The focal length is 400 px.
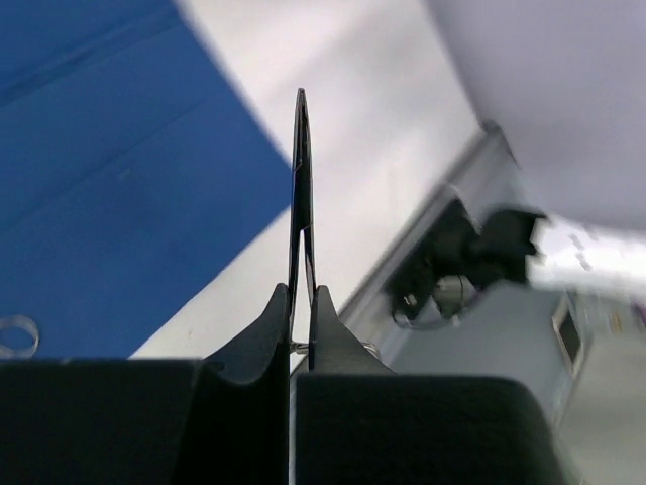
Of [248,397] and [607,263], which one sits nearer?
[248,397]

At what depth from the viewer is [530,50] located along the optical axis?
1.870ft

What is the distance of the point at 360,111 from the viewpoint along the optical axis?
49.3cm

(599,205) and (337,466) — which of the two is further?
(599,205)

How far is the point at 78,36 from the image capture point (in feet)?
1.011

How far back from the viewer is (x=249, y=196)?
1.293ft

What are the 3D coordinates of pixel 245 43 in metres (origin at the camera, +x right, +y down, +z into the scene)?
(-0.077, -0.204, 0.398)

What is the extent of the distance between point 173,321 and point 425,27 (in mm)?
536

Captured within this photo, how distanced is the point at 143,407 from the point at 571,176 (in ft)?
2.543

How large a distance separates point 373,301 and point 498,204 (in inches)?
12.98

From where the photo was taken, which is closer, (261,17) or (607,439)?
(261,17)

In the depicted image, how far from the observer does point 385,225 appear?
51.3 cm

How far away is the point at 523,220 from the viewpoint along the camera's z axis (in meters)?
0.438

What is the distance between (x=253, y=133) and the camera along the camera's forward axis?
40.0cm

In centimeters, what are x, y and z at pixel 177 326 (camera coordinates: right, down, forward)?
(-12.7, 7.2, 34.7)

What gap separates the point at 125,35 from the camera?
32.9cm

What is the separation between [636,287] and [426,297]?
0.751 feet

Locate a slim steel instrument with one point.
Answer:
(301, 182)
